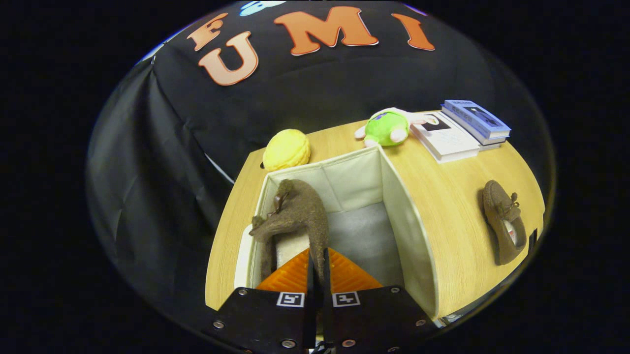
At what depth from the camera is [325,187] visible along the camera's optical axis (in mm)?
280

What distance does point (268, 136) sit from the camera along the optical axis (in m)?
0.765

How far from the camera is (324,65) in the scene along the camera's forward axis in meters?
0.469

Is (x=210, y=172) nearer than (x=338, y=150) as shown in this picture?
No

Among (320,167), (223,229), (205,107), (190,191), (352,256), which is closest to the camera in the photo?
(320,167)

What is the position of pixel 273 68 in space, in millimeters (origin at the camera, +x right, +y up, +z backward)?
(-184, 536, -473)

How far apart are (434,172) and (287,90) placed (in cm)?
64.0

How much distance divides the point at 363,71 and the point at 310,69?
21.6 cm

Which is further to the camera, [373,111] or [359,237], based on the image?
[373,111]

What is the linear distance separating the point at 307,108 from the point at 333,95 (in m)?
0.134

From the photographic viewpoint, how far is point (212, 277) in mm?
339

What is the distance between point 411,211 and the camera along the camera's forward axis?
14.8 centimetres

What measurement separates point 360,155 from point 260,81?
618mm

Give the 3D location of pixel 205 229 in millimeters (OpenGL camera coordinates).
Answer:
(-644, -302, -714)

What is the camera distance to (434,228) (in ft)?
0.827

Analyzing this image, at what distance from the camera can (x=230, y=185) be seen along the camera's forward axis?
0.977 meters

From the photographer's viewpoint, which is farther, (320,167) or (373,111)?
(373,111)

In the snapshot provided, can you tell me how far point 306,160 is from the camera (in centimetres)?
49.8

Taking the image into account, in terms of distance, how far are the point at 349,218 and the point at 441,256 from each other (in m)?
0.221

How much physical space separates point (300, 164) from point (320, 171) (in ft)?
0.811

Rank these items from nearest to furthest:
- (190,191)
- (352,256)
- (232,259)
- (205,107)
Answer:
(352,256) < (232,259) < (205,107) < (190,191)

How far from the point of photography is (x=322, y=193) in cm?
29.5

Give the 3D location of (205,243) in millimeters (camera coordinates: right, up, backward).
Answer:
(-632, -383, -679)
